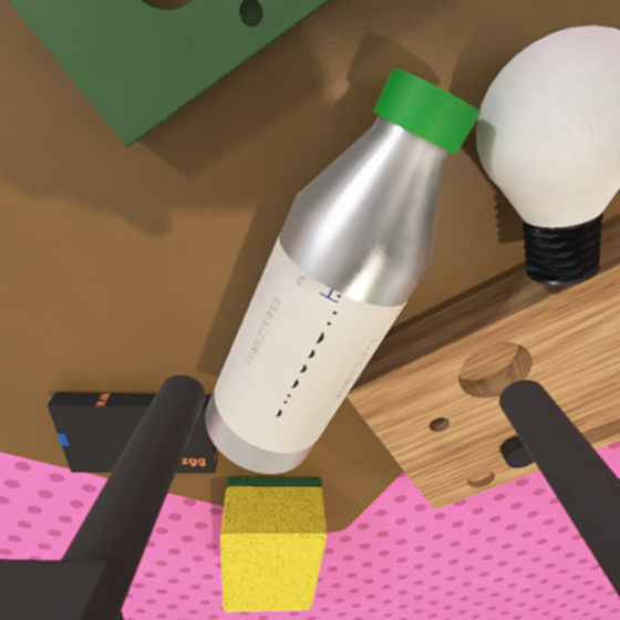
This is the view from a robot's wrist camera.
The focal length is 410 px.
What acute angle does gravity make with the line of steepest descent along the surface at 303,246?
38 deg
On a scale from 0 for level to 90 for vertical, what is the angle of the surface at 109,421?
0 deg
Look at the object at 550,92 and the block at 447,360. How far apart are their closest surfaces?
0.010 m
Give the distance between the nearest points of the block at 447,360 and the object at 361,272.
0.005 m
